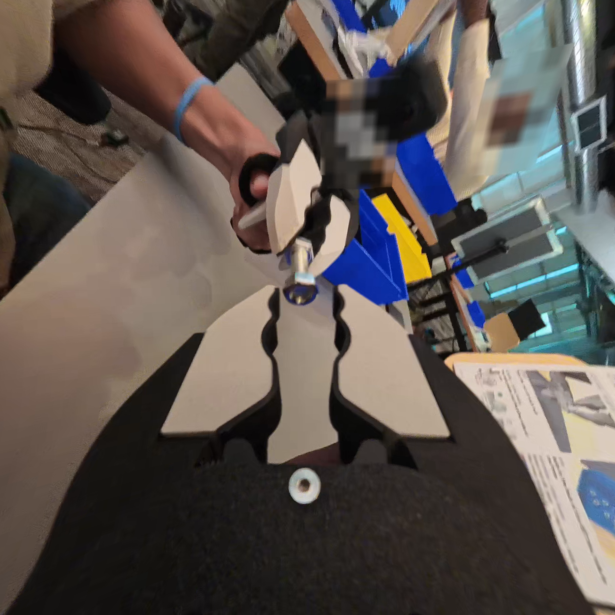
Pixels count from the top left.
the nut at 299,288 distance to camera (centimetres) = 13.0
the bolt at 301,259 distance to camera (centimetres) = 14.3
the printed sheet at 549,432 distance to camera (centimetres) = 37.9
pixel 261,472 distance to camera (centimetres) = 5.1
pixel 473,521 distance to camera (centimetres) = 4.5
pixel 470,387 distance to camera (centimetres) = 44.2
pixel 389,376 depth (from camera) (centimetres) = 7.7
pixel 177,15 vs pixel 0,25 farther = pixel 177,15
